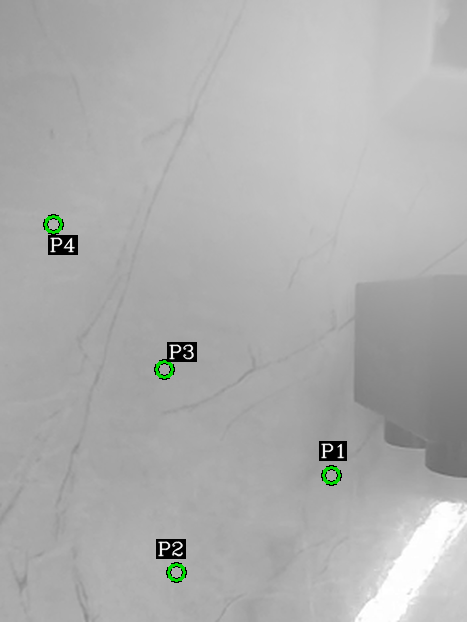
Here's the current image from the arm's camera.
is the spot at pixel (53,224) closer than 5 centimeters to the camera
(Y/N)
N
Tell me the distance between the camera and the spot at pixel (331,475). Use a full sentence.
From the viewpoint of this photo, the spot at pixel (331,475) is 10.2 centimeters away.
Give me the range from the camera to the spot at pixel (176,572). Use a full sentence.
The estimated depth of the spot at pixel (176,572) from the camera is 9.9 centimeters.
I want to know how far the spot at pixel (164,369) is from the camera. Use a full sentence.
The distance from the camera to the spot at pixel (164,369) comes out to 10.0 centimeters.
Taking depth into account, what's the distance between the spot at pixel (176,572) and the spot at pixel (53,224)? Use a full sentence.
Between the spot at pixel (176,572) and the spot at pixel (53,224), the distance is 5.8 centimeters.
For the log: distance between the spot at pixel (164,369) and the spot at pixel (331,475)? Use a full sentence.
The spot at pixel (164,369) and the spot at pixel (331,475) are 3.2 centimeters apart.
